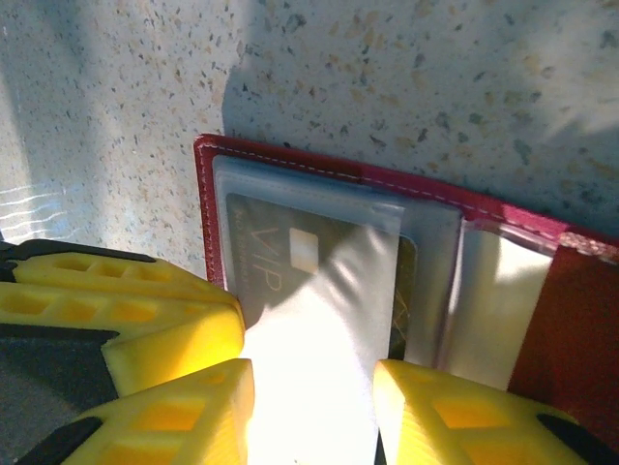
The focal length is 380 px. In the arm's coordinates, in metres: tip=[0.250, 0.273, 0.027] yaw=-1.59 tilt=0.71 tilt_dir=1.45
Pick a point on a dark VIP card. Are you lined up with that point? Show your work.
Dark VIP card: at (280, 257)
Going straight down, the gripper lands at: (354, 344)
Error right in the image: about -0.026 m
Error up in the image: about 0.019 m
Image right, in the arm's axes = (cos(yaw), sin(yaw)) = (cos(-1.59), sin(-1.59)) = (-0.019, -1.000)
Image up, in the arm's axes = (-sin(yaw), cos(yaw)) = (1.000, -0.019)
Move = error right * image right + error up * image up = -0.026 * (-0.019, -1.000) + 0.019 * (1.000, -0.019) = (0.019, 0.026) m
New position = tip + move = (0.250, 0.273) + (0.019, 0.026) = (0.269, 0.299) m
Length of the move = sqrt(0.019^2 + 0.026^2) = 0.032 m
Lined up (within 0.02 m)? 0.032 >= 0.02, so no
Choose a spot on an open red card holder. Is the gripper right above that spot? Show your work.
Open red card holder: at (566, 329)
Going straight down, the gripper lands at: (354, 344)
Error right in the image: about 0.045 m
Error up in the image: about 0.027 m
Image right, in the arm's axes = (cos(yaw), sin(yaw)) = (cos(-1.59), sin(-1.59)) = (-0.019, -1.000)
Image up, in the arm's axes = (-sin(yaw), cos(yaw)) = (1.000, -0.019)
Move = error right * image right + error up * image up = 0.045 * (-0.019, -1.000) + 0.027 * (1.000, -0.019) = (0.026, -0.046) m
New position = tip + move = (0.250, 0.273) + (0.026, -0.046) = (0.276, 0.227) m
Length of the move = sqrt(0.026^2 + (-0.046)^2) = 0.053 m
Lined up (within 0.02 m)? 0.053 >= 0.02, so no
